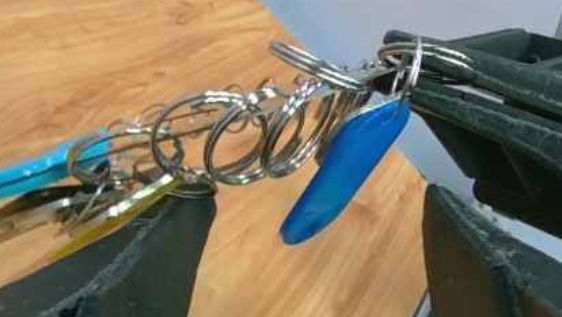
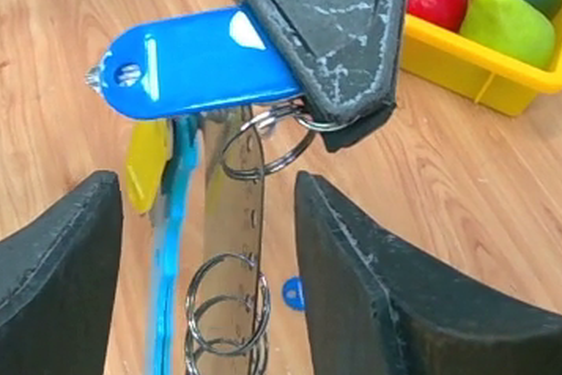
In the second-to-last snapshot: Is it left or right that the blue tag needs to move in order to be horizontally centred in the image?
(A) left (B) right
A

